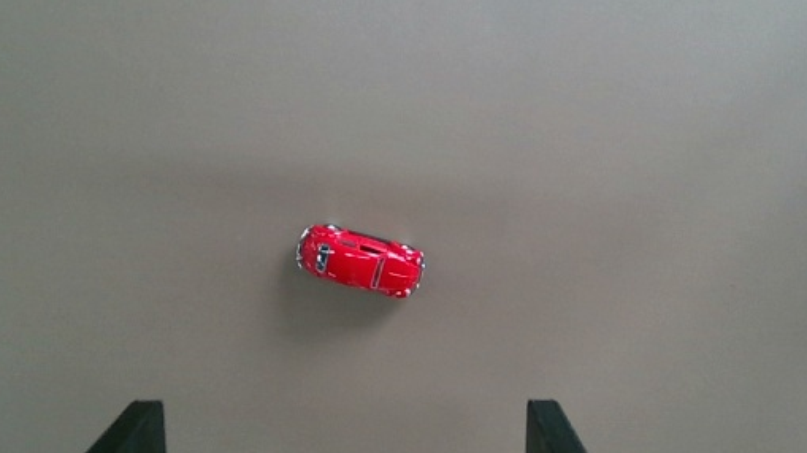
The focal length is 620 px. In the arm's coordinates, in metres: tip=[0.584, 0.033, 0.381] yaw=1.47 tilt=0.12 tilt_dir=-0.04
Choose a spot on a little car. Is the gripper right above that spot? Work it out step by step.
Little car: at (346, 257)
Going straight down, the gripper lands at: (369, 161)
Gap right in the picture ≈ -0.021 m
Gap up in the picture ≈ -0.072 m
Picture right, in the arm's axes = (cos(yaw), sin(yaw)) = (cos(1.47), sin(1.47)) = (0.101, 0.995)
Picture up, in the arm's axes = (-sin(yaw), cos(yaw)) = (-0.995, 0.101)
Move = gap right × picture right + gap up × picture up = -0.021 × (0.101, 0.995) + (-0.072) × (-0.995, 0.101) = (0.070, -0.028) m
Target = tip + move = (0.584, 0.033) + (0.070, -0.028) = (0.654, 0.005) m
Length of the move = √(0.070² + (-0.028)²) = 0.075 m
Lined up (within 0.02 m)? 0.075 ≥ 0.02, so no
